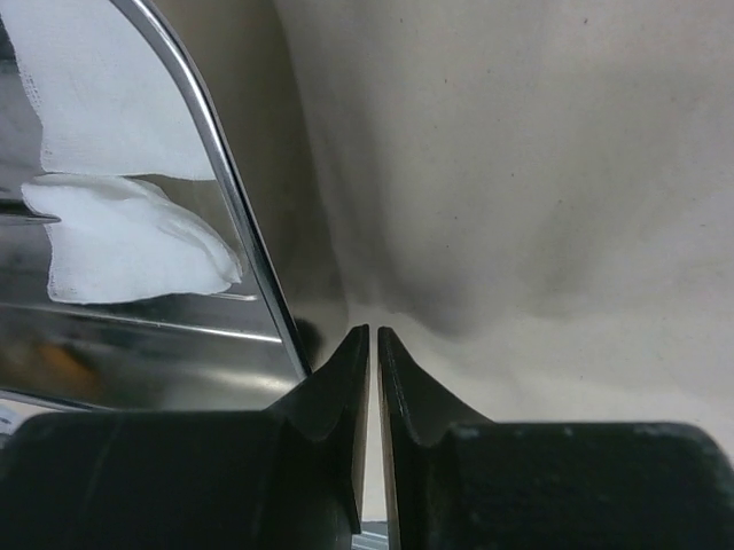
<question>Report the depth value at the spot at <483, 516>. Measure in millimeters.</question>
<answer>Depth: 29 millimeters.</answer>
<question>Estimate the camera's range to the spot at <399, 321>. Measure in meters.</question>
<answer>The spot at <399, 321> sits about 0.167 meters away.</answer>
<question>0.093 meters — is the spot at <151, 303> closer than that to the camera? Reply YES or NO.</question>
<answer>NO</answer>
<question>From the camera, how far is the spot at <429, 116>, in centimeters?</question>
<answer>I'd say 10.9 centimeters.</answer>
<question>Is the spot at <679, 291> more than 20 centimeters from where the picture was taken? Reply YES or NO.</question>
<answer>NO</answer>
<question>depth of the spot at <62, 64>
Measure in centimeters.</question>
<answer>About 11.2 centimeters.</answer>
